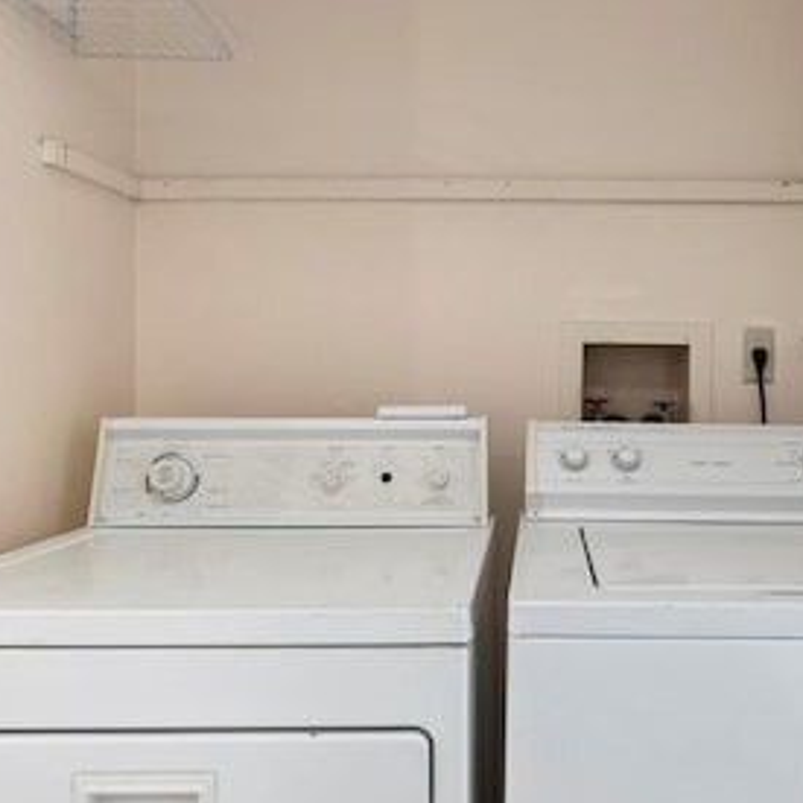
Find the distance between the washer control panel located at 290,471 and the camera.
1.88m.

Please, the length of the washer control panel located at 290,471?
0.69m.

